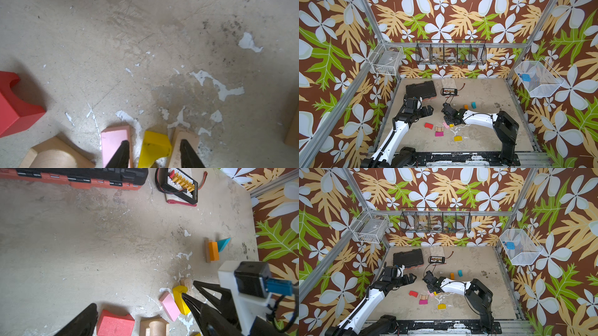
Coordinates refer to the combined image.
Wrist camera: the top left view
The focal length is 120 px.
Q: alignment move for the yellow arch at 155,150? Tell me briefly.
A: Translate 0.003 m right and 0.024 m down.
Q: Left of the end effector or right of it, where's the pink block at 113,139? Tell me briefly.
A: I'm going with left.
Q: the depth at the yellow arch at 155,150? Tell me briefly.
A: It's about 0.117 m away.
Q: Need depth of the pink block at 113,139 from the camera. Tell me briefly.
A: The camera is 0.129 m from the pink block at 113,139.
